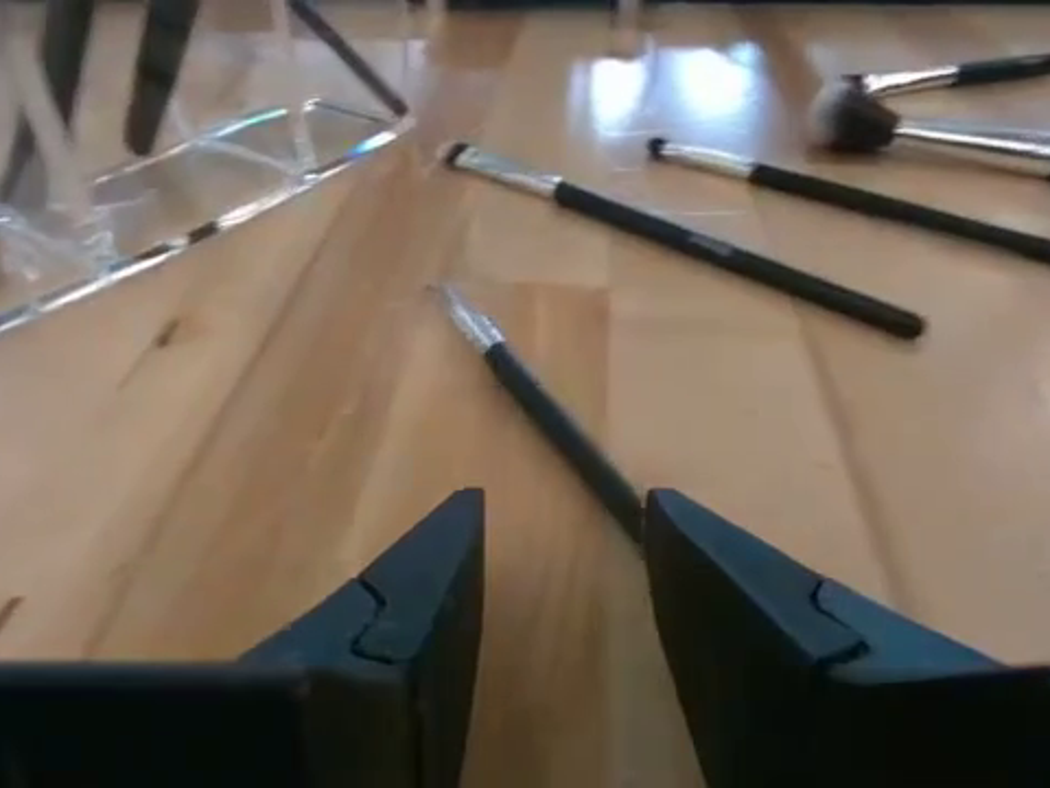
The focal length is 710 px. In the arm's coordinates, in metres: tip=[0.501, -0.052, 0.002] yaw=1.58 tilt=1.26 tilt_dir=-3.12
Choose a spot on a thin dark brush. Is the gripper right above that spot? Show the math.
Thin dark brush: at (534, 406)
Where the gripper would land: (571, 566)
Gap right in the picture ≈ -0.005 m
Gap up in the picture ≈ 0.036 m
Picture right, in the arm's axes = (cos(yaw), sin(yaw)) = (cos(1.58), sin(1.58)) = (-0.009, 1.000)
Picture up, in the arm's axes = (-sin(yaw), cos(yaw)) = (-1.000, -0.009)
Move = gap right × picture right + gap up × picture up = -0.005 × (-0.009, 1.000) + 0.036 × (-1.000, -0.009) = (-0.036, -0.005) m
Goal = tip + move = (0.501, -0.052) + (-0.036, -0.005) = (0.465, -0.057) m
Length of the move = √((-0.036)² + (-0.005)²) = 0.036 m
Lined up (within 0.02 m)? 0.036 ≥ 0.02, so no
